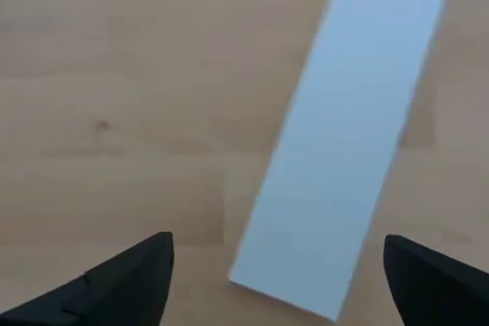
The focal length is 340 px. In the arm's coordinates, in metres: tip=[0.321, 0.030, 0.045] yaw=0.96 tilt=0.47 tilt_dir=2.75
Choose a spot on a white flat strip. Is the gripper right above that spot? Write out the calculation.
White flat strip: at (346, 157)
Where the gripper would land: (276, 238)
Gap right in the picture ≈ 0.034 m
Gap up in the picture ≈ 0.039 m
Picture right, in the arm's axes = (cos(yaw), sin(yaw)) = (cos(0.96), sin(0.96)) = (0.574, 0.819)
Picture up, in the arm's axes = (-sin(yaw), cos(yaw)) = (-0.819, 0.574)
Move = gap right · picture right + gap up · picture up = 0.034 · (0.574, 0.819) + 0.039 · (-0.819, 0.574) = (-0.012, 0.050) m
Goal = tip + move = (0.321, 0.030) + (-0.012, 0.050) = (0.309, 0.080) m
Length of the move = √((-0.012)² + 0.050²) = 0.051 m
Lined up (within 0.02 m)? 0.051 ≥ 0.02, so no
